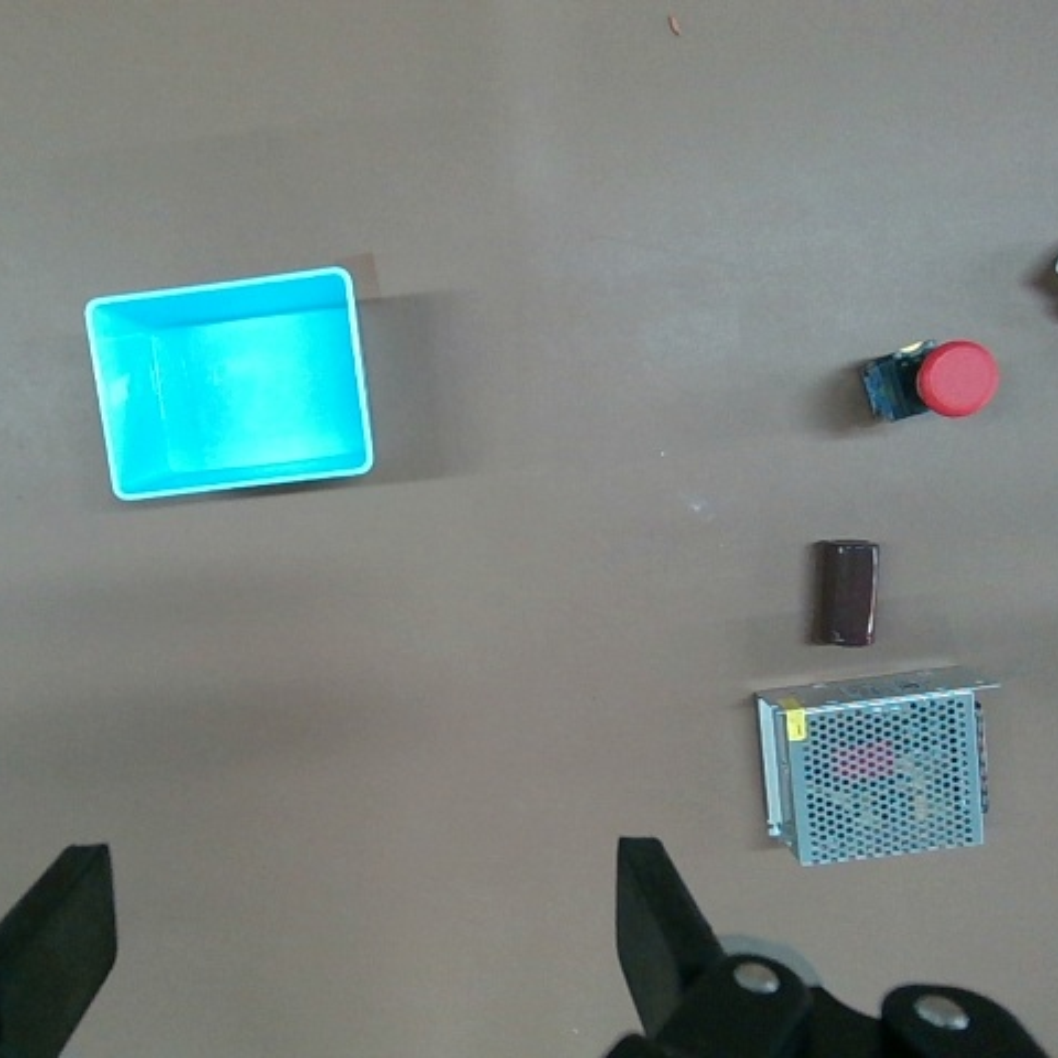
Operator: Width across the red button at (957,380), please. Answer in millimeters. Digits only.
Robot: 40
